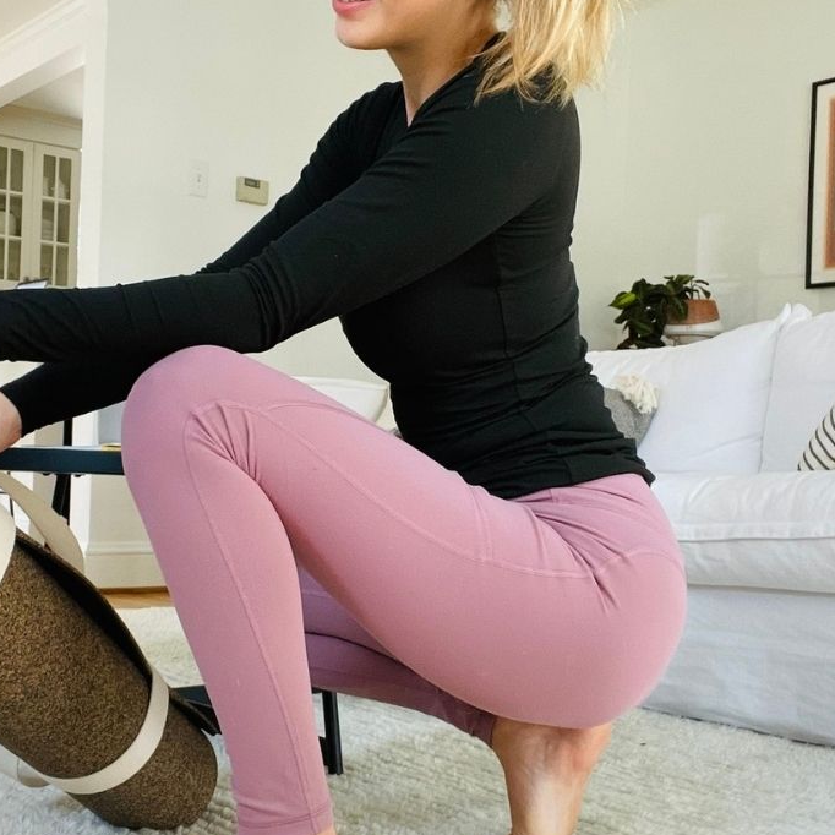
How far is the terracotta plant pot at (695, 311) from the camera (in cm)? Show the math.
Edge pixels: (665, 324), (719, 315)
True size ≈ 21.7 cm
Size in pixels = √((719 - 665)² + (324 - 315)²) = 55 px
Focal length ≈ 1170 px
Depth = focal length · true size / size in pixels = 1170 · 21.7 / 55 = 461.6 cm
